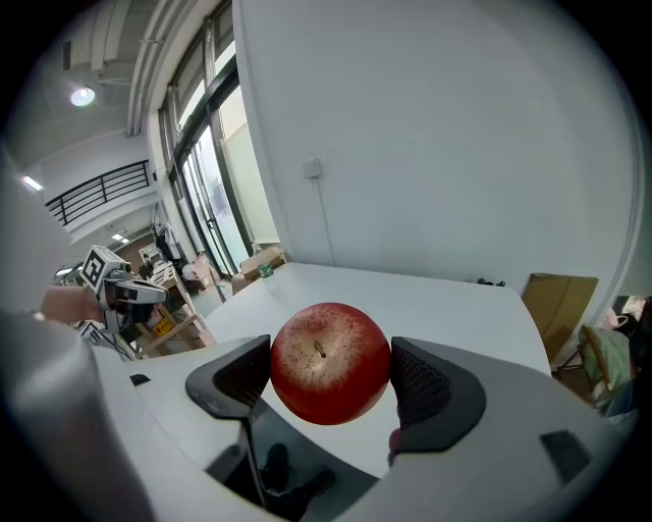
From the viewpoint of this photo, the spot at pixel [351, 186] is 62.5 centimetres away.
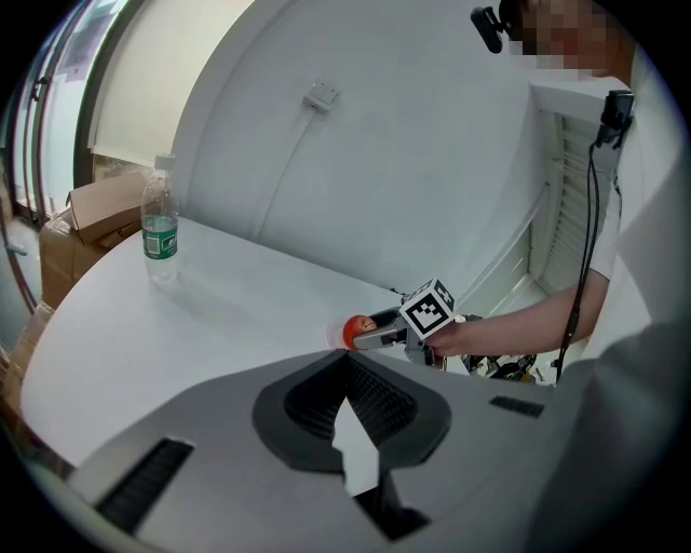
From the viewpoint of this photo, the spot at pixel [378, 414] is 7.2 centimetres away.
